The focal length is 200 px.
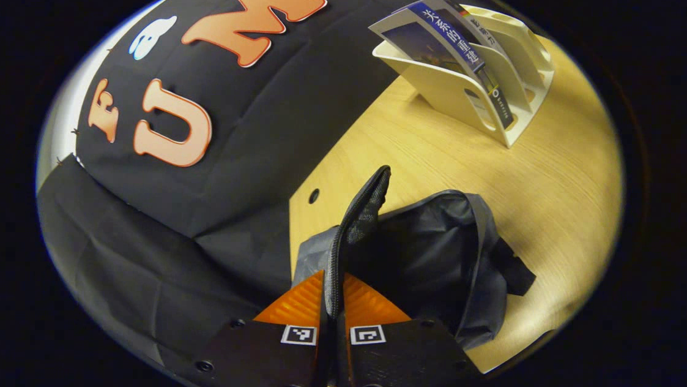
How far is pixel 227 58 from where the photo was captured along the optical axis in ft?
1.17

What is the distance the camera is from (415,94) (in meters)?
0.46

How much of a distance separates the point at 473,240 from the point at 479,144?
7.59 inches

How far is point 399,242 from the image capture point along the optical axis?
0.27 meters

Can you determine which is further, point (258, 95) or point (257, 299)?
point (257, 299)

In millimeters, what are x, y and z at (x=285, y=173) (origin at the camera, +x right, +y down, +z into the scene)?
(-215, -84, 699)

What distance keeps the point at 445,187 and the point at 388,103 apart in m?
0.40

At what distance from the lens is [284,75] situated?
0.46 m

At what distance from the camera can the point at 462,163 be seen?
28.4cm

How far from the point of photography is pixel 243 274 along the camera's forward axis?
2.491ft

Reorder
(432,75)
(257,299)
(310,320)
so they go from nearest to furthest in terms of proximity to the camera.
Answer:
(310,320)
(432,75)
(257,299)

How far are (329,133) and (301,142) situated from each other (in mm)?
103

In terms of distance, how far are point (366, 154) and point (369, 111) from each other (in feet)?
0.72

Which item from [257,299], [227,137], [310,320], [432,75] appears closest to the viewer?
[310,320]

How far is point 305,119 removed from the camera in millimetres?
587

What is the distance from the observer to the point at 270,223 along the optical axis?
0.82m

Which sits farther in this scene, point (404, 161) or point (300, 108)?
point (300, 108)

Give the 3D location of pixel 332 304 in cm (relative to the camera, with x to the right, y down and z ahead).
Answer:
(-0.5, 6.8, 9.0)

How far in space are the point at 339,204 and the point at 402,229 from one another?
23.7cm

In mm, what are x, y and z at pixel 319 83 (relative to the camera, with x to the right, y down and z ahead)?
(-67, -389, 518)

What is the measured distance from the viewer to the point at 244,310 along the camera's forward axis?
57.5 cm

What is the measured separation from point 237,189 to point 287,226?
310 mm
